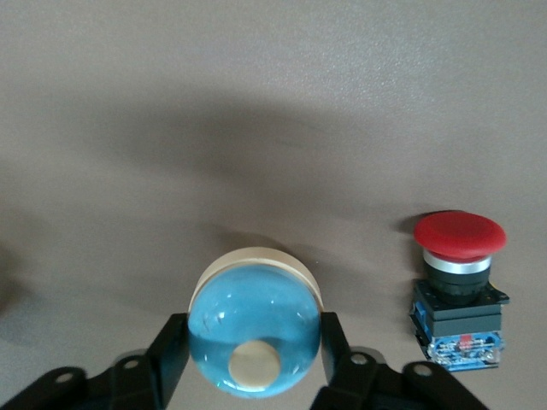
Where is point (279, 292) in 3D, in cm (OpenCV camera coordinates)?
(0.1, 3.4, 13.0)

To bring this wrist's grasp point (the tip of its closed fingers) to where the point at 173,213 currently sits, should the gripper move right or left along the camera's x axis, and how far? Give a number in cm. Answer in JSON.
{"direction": "left", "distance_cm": 4.4}

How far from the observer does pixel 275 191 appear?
17.0cm

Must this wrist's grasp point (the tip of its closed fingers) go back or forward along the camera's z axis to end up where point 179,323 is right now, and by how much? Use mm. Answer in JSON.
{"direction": "back", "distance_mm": 19}

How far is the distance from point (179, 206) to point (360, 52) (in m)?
0.116

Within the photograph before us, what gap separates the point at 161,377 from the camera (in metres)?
0.118

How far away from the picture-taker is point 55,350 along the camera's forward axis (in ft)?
0.685

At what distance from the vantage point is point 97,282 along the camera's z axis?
192 millimetres

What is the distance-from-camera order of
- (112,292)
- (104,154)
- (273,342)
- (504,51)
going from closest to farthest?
(273,342), (504,51), (104,154), (112,292)

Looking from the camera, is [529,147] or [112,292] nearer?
[529,147]

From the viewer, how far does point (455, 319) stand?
15.6 centimetres

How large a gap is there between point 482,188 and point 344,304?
0.095 metres

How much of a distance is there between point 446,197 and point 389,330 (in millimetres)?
83

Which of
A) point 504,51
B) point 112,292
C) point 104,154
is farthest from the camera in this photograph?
point 112,292

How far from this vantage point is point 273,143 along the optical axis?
0.162 meters

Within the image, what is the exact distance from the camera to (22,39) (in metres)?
0.151

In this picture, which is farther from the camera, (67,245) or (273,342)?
(67,245)

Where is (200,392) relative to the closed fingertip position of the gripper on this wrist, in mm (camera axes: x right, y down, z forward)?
(-38, 62, 50)

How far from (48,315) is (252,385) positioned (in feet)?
0.503

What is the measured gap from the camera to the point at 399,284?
18.2 centimetres

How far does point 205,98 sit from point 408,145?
0.100 m

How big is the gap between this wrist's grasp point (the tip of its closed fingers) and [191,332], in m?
0.038

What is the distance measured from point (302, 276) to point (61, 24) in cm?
15.8

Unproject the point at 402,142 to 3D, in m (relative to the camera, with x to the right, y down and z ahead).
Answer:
(0.061, -0.031, 0.159)

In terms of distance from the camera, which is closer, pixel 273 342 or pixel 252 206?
pixel 273 342

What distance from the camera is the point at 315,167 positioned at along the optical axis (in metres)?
0.165

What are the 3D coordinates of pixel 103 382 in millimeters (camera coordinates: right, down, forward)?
(-57, 59, 109)
